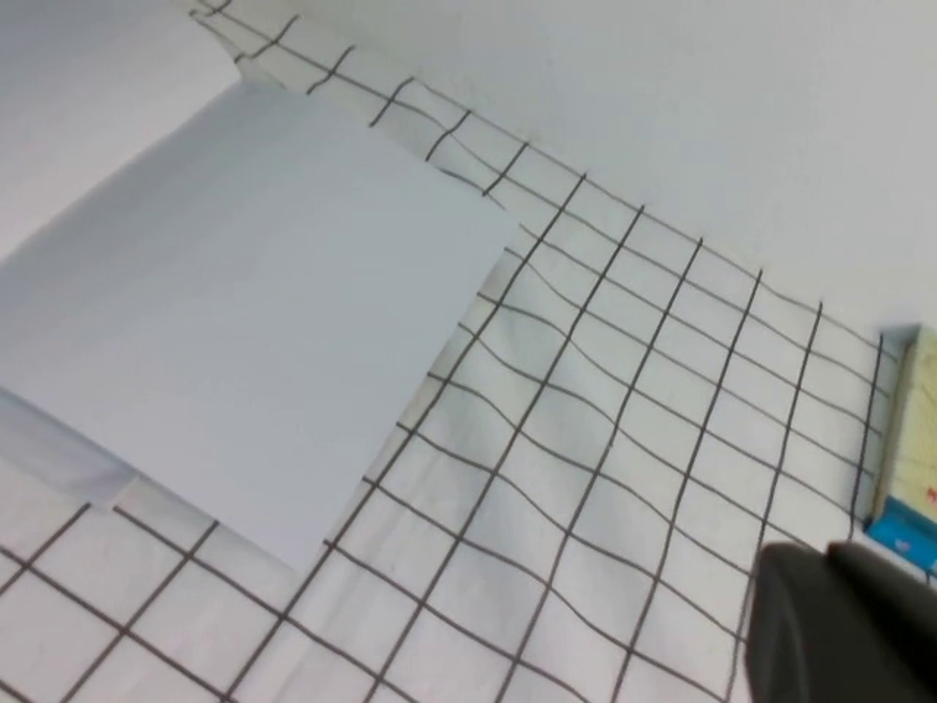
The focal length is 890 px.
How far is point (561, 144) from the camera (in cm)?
64.8
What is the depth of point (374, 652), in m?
0.385
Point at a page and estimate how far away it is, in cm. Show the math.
Position in the image: (236, 315)
Edge pixels: (89, 197), (410, 396)
Size in pixels = √((410 - 89)² + (396 - 197)²) = 378 px
Real size ≈ 20.6 cm
Depth = focal length × real size / size in pixels = 890 × 20.6 / 378 = 48.5 cm
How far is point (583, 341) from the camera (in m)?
0.546
